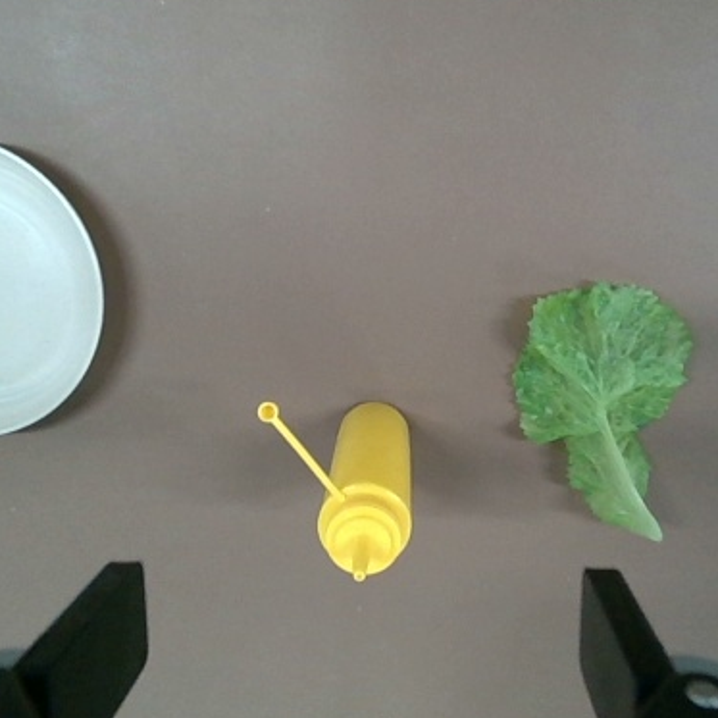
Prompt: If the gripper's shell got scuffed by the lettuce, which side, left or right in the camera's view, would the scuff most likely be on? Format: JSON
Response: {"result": "right"}

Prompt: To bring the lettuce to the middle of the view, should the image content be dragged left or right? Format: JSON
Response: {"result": "left"}

